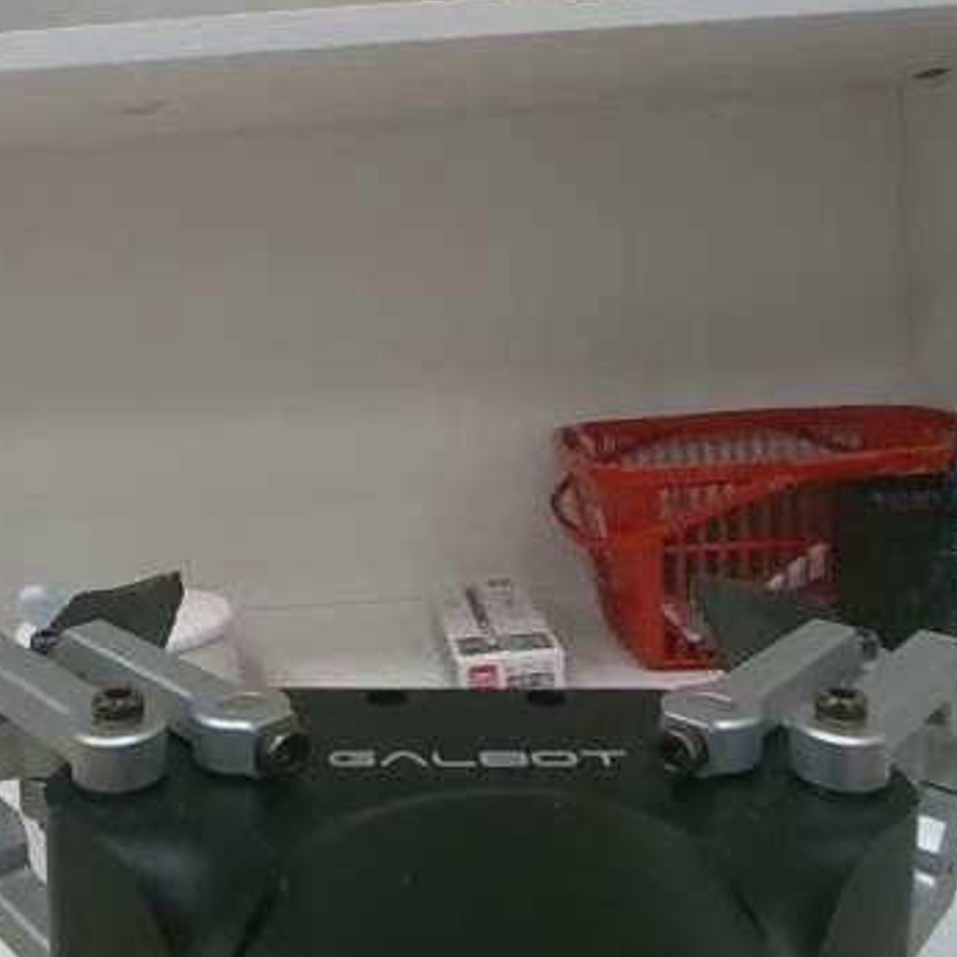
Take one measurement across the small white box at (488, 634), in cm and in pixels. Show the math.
True span ≈ 6.1 cm
Opposite edges: (442, 634), (552, 634)
Span in the image = 552 − 442 = 110 px
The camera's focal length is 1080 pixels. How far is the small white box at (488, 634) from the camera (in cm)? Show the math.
Depth = focal length × true span ÷ span in the image = 1080 × 6.1 ÷ 110 = 59.9 cm
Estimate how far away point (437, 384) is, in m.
0.73
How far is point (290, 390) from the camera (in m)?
0.74
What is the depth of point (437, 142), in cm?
72.4
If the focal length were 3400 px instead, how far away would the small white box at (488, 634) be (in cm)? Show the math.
Depth = focal length × true span ÷ span in the image = 3400 × 6.1 ÷ 110 = 188.5 cm
